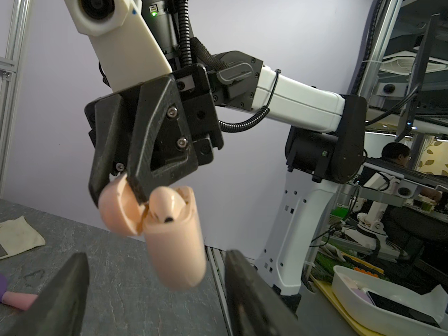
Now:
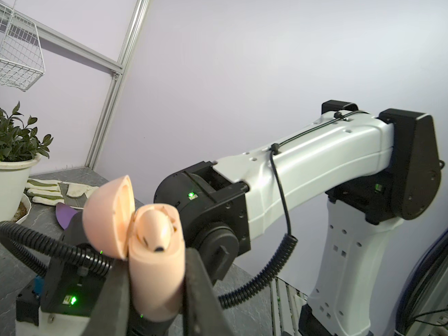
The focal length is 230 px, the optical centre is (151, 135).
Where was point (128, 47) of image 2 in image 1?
[17, 37]
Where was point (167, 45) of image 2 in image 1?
[68, 32]
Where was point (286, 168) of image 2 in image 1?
moved
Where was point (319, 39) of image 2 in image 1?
[219, 23]
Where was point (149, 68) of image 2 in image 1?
[50, 62]
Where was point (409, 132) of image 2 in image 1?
moved
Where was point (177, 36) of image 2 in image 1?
hidden
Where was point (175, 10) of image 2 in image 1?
out of view
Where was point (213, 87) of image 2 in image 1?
hidden
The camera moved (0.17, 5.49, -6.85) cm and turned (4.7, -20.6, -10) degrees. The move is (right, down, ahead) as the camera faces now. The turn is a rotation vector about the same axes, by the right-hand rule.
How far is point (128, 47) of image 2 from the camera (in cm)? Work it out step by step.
In image 1: (17, 37)
Lens distortion: small, but non-square pixels can throw off triangulation
Estimated depth ≈ 88.1 cm
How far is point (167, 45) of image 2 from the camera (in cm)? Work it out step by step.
In image 1: (68, 32)
Lens distortion: small, but non-square pixels can throw off triangulation
Estimated depth ≈ 84.1 cm
